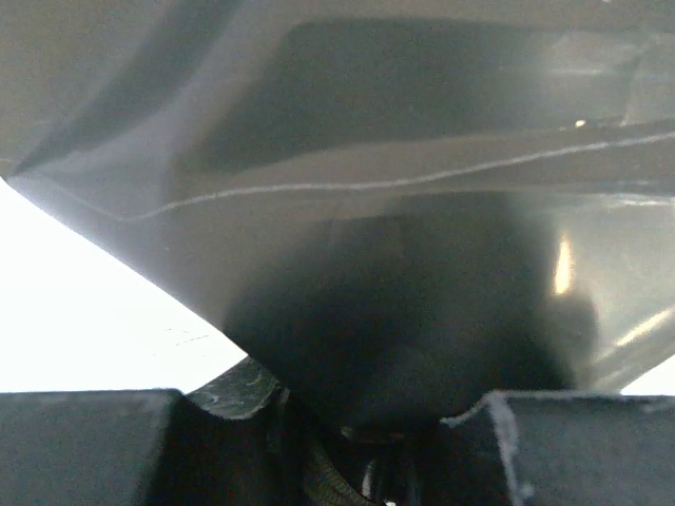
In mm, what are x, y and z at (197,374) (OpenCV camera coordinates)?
(-93, 82, 305)

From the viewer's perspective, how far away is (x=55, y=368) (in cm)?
32.0

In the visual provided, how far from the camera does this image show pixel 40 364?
0.32 m

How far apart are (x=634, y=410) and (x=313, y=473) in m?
0.06

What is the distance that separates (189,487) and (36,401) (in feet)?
0.04

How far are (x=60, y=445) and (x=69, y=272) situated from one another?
0.32m

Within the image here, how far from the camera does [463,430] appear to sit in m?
0.04

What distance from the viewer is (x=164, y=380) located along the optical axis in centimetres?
31.0

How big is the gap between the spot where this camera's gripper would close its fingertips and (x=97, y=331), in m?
0.23

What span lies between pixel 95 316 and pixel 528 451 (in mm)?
332

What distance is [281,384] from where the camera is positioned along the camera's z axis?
3.15 inches

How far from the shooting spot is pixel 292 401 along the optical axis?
7.8 cm

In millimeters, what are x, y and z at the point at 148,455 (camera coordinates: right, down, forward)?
(-13, 14, 31)

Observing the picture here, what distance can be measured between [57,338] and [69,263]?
5.5 cm

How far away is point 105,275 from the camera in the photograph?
11.96 inches

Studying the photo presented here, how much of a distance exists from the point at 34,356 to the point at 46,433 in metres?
0.35

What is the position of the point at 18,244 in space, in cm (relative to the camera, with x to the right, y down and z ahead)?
(-21.3, -0.6, 31.0)

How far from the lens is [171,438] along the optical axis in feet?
0.11

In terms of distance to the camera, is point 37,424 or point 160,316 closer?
point 37,424

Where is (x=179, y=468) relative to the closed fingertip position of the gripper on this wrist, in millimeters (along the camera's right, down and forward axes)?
(-17, -3, -113)

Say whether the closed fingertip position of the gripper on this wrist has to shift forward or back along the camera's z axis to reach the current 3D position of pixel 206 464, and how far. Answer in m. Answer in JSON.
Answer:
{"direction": "back", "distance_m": 0.107}

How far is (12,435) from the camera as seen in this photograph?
0.03m

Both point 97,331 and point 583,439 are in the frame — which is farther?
point 97,331

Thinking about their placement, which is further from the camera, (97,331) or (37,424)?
(97,331)
